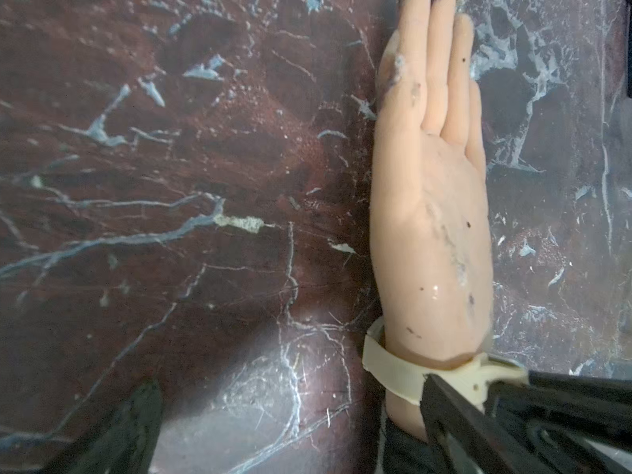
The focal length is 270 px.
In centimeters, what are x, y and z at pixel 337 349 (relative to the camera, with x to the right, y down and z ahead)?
(1.0, 5.3, 13.5)

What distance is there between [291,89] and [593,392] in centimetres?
15.7

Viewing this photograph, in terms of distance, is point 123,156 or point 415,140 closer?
point 123,156

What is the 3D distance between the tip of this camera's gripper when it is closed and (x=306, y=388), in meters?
0.036

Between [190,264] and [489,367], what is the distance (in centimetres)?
12.6

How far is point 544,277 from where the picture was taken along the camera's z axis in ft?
0.819

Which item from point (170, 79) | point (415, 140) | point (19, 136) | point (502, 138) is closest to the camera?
point (19, 136)

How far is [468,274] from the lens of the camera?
0.120m

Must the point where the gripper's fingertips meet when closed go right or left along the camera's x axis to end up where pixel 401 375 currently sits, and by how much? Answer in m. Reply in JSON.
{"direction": "right", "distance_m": 0.046}

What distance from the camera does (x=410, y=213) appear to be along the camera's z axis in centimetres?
11.0

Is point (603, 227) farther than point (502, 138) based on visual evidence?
Yes

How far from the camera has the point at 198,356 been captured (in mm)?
100

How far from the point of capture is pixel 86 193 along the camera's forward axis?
7.9cm

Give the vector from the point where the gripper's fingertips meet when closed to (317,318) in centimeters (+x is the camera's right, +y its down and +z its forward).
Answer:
(1.0, -1.4, 3.3)

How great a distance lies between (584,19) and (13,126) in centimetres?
42.1

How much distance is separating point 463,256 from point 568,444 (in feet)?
0.236

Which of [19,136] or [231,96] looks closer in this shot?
[19,136]

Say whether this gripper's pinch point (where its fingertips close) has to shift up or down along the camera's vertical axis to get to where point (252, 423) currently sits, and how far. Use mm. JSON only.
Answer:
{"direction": "down", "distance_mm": 25}

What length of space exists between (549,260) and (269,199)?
10.43 inches

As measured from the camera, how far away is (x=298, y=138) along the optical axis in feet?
0.392

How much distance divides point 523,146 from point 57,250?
0.291m

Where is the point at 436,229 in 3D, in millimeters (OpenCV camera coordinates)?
(47, -3, 112)

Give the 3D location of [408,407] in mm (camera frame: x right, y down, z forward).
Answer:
(41, 73, 126)

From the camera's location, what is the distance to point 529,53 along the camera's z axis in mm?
223

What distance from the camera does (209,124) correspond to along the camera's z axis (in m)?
0.099

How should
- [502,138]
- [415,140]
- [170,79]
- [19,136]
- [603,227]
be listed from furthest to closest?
[603,227]
[502,138]
[415,140]
[170,79]
[19,136]

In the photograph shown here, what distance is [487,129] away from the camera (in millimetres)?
197
